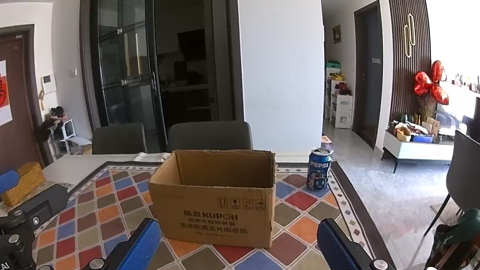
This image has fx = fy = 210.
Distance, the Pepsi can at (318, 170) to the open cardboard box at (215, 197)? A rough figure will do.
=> Approx. 31 cm.
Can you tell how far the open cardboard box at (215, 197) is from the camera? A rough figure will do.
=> Approx. 35 cm.
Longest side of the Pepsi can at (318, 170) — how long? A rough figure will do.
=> Approx. 12 cm.
